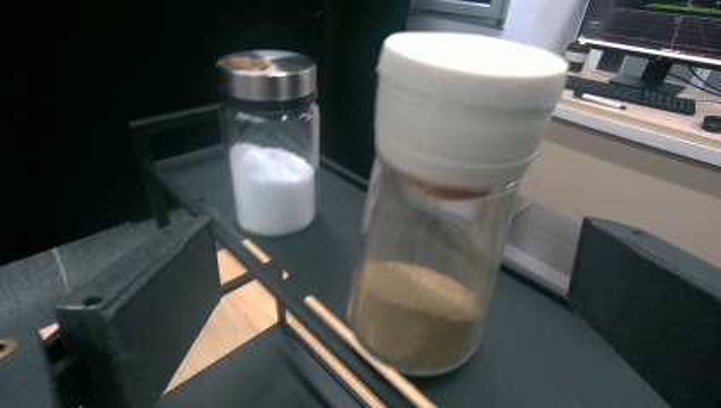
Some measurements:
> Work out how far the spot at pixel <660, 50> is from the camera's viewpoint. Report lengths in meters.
About 1.278 m.
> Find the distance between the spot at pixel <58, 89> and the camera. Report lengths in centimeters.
I'd say 95.4 cm.
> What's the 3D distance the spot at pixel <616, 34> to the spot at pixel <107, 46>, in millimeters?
About 1668 mm.
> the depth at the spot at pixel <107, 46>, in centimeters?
Roughly 98.7 cm from the viewpoint.
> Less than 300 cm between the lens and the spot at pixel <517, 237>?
Yes.
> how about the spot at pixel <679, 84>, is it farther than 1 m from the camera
Yes.
